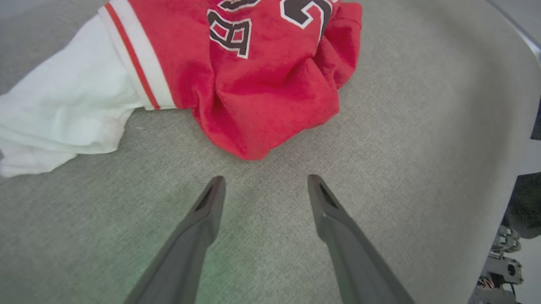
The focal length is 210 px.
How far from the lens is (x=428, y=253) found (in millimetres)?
171

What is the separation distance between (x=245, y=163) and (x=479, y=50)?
0.381m

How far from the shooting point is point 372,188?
173 mm

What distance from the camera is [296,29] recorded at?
132 millimetres

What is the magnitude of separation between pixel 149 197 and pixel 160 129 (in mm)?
50

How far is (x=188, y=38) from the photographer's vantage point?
0.405 ft

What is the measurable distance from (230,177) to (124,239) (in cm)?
7.6

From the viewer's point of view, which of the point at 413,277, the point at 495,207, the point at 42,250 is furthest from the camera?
the point at 495,207

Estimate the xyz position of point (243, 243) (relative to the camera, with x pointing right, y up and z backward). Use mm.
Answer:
(-17, -65, -139)

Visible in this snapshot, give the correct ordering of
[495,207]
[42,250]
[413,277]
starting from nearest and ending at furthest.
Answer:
[42,250] → [413,277] → [495,207]

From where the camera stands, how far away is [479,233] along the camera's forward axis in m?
0.192

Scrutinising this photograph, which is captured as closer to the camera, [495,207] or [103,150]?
[103,150]

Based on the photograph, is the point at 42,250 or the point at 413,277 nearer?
the point at 42,250

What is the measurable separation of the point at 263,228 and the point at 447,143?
0.209m

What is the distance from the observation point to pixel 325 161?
0.171 meters

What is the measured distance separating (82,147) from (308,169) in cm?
15.9

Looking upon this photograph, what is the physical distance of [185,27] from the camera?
123 millimetres

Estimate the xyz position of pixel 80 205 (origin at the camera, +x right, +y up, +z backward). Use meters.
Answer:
(-0.123, -0.038, -0.131)

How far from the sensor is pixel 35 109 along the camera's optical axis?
4.26 inches

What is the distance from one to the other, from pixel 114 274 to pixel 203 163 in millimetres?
85

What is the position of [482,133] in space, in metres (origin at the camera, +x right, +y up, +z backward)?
(0.249, 0.016, -0.230)

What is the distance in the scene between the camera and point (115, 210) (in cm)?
13.3
